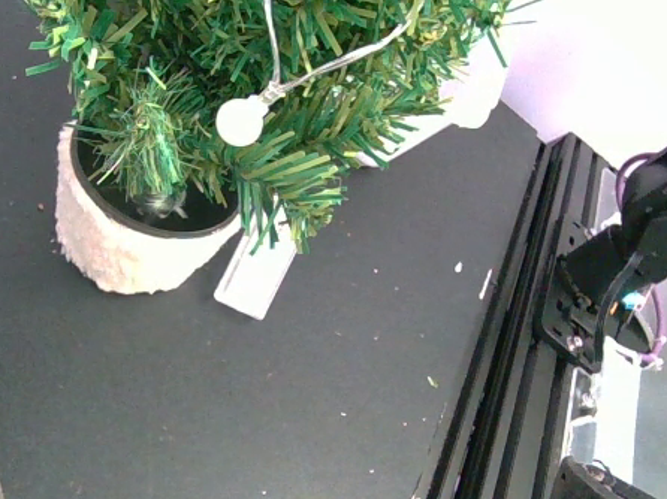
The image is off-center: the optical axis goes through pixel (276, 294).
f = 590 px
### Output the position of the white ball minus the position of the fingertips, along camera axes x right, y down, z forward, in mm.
(-13, -91, 97)

